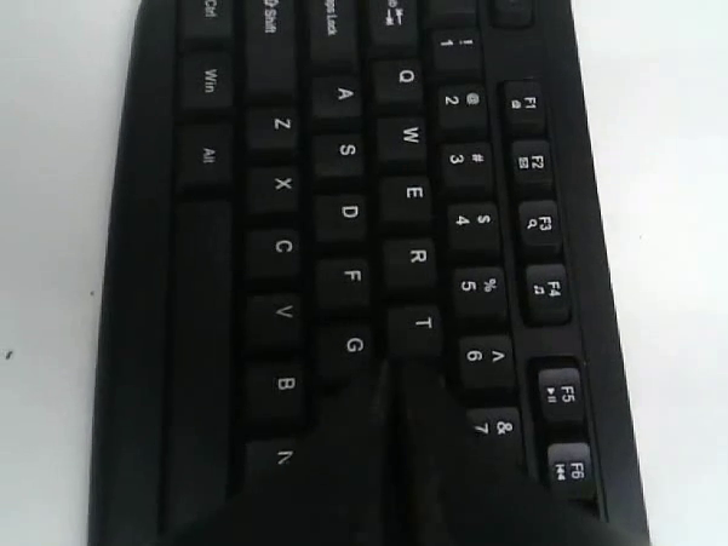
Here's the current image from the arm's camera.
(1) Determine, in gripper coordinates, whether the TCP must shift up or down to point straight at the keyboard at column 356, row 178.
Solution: Up.
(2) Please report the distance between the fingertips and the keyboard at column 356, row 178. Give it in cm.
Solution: Approximately 8 cm.
